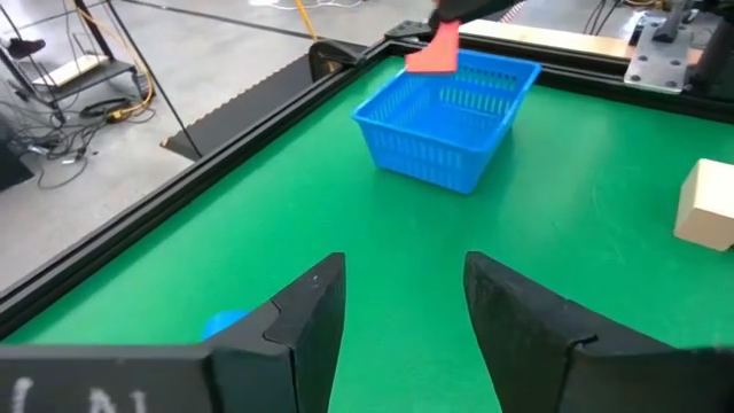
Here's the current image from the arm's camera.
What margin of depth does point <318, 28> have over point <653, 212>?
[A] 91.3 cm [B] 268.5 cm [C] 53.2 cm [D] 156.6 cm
[B] 268.5 cm
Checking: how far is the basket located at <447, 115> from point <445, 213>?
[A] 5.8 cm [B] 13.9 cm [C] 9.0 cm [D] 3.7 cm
[B] 13.9 cm
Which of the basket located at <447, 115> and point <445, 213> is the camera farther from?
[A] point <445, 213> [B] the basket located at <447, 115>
[B] the basket located at <447, 115>
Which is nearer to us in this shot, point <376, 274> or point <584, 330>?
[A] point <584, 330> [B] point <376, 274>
[A] point <584, 330>
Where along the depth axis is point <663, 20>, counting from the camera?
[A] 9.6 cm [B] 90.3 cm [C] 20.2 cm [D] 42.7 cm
[D] 42.7 cm
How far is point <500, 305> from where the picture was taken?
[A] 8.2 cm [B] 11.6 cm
[A] 8.2 cm
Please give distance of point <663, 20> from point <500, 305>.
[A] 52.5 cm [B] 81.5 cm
[A] 52.5 cm
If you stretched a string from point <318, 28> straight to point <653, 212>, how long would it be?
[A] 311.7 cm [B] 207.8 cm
[A] 311.7 cm
